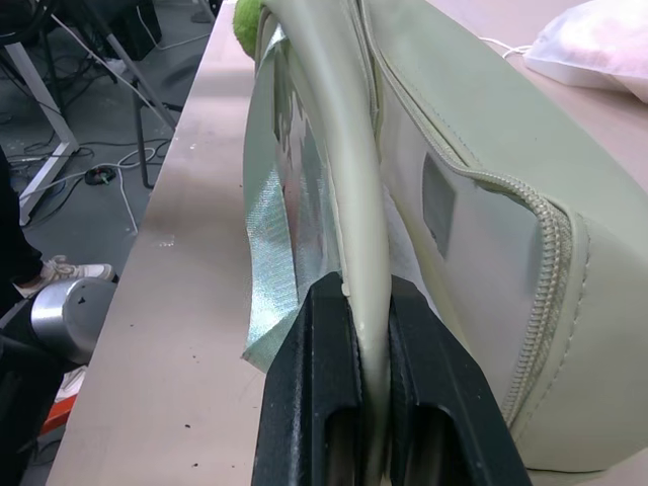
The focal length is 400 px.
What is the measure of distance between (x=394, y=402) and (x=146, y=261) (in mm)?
255

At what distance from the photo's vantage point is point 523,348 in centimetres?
8.0

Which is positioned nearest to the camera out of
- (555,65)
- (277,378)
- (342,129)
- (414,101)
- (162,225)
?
(277,378)

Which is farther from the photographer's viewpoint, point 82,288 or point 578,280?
point 82,288

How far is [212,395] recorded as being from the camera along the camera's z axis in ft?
0.706

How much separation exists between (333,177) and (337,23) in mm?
48

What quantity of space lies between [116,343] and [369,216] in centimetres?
21.6

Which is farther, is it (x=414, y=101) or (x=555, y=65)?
(x=555, y=65)

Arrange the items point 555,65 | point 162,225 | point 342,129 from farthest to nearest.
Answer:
point 555,65, point 162,225, point 342,129

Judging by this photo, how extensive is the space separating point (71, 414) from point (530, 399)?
0.220 meters

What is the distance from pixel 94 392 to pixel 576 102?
52.0 cm

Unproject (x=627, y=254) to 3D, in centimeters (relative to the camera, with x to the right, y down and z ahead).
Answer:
(5.8, 0.2, 7.3)

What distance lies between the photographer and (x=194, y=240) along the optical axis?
0.970 ft

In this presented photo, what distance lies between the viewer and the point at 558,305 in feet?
0.251

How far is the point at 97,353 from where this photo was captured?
0.760 feet

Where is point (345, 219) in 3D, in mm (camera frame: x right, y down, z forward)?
(6, -5, 79)

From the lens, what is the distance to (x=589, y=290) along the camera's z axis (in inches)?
2.83

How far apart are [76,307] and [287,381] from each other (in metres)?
0.375

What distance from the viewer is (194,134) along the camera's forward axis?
0.394m

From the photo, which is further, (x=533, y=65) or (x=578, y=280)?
(x=533, y=65)

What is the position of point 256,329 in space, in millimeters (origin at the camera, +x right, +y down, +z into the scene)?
(-22, 31, 142)

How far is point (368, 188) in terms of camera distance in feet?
0.261

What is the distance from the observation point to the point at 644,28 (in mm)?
399
